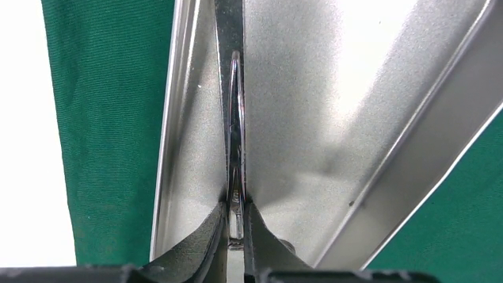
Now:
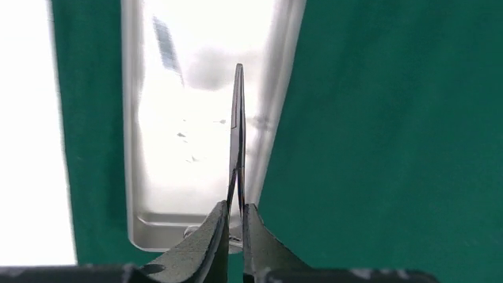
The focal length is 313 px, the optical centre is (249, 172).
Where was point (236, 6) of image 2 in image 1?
[375, 49]
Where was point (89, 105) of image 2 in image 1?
[111, 159]
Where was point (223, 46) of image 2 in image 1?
[333, 107]
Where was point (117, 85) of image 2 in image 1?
[155, 140]
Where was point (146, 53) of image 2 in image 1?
[206, 102]
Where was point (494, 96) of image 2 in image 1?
out of view
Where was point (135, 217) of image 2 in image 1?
out of view
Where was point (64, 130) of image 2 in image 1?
[75, 183]
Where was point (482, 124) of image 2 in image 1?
out of view
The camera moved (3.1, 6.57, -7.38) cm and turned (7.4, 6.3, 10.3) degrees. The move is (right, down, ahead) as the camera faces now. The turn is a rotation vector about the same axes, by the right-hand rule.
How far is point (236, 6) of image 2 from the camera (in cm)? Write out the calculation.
In image 1: (375, 49)
Lens distortion: small
Without the rotation = (375, 49) rotated by (-7.4, -6.3, -10.3) degrees = (314, 81)
Shift in x = 314 - 236 = 78 px
Pixels from centre = 314 - 249 = 65 px
Depth = (focal length * move right - pixels from centre * move ahead) / shift = (313 * 3.1 - 65 * (-7.38)) / 78 = (970.3 - (-479.7)) / 78 = 1450 / 78 = 18.6 cm
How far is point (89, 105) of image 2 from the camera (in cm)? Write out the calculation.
In image 1: (111, 159)
Lens distortion: small
Without the rotation = (111, 159) rotated by (-7.4, -6.3, -10.3) degrees = (70, 230)
Shift in y = 230 - 105 = 125 px
Pixels from centre = 230 - 172 = 58 px
Depth = (focal length * move down - pixels from centre * move ahead) / shift = (313 * 6.57 - 58 * (-7.38)) / 125 = (2056.41 - (-428.04)) / 125 = 2484.45 / 125 = 19.9 cm
